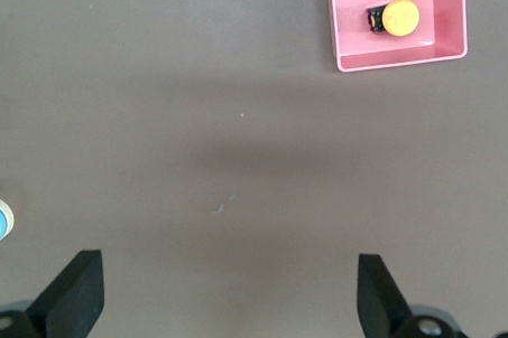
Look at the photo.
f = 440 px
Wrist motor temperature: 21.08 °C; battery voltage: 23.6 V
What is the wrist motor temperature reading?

21.08 °C

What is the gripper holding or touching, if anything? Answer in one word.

Nothing

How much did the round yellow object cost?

Can't tell from the photo

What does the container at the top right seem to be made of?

Plastic, it seems

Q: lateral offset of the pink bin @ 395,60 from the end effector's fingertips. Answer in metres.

Probably 0.164m right.

